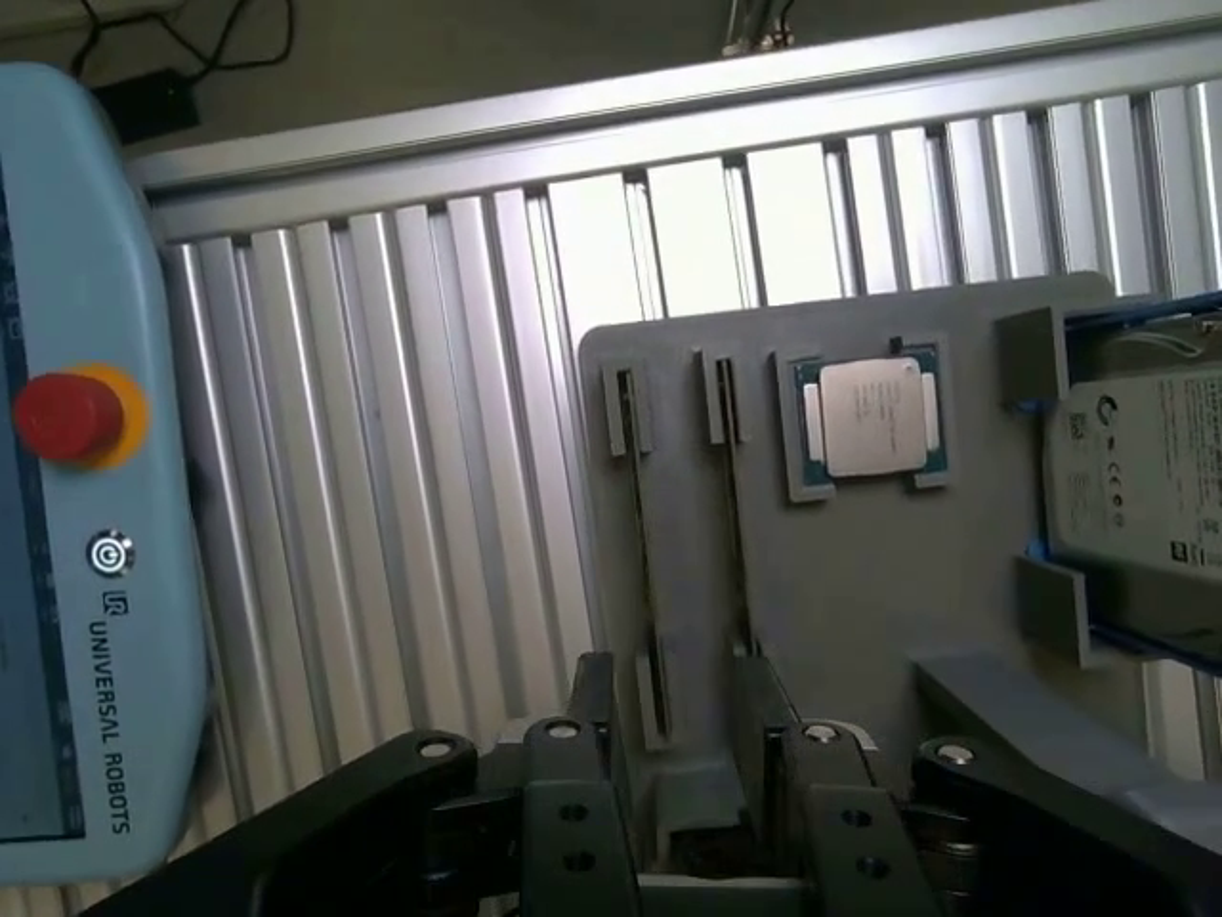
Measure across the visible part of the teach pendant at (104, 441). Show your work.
Actual size ≈ 27.8 cm
Endpoints: (104, 117), (104, 879)
Size in the image = 879 - 117 = 762 px
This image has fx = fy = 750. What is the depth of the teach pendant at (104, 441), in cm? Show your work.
Distance from the camera = focal length * actual size / size in the image = 750 * 27.8 / 762 = 27.4 cm
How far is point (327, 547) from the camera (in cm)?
30.9
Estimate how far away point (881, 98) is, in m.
0.30
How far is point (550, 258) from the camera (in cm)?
30.4
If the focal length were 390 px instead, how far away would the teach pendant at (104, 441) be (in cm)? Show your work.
Distance from the camera = focal length * actual size / size in the image = 390 * 27.8 / 762 = 14.2 cm
